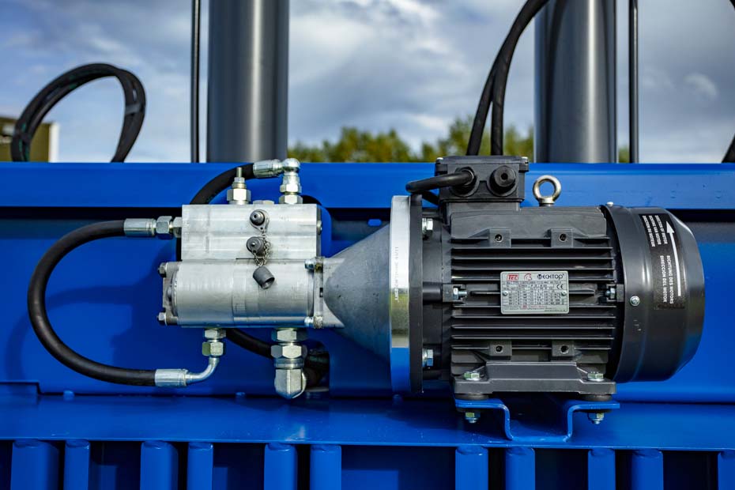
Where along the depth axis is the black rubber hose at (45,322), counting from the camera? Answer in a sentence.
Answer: The black rubber hose at (45,322) appears at a camera distance of 1022 millimeters.
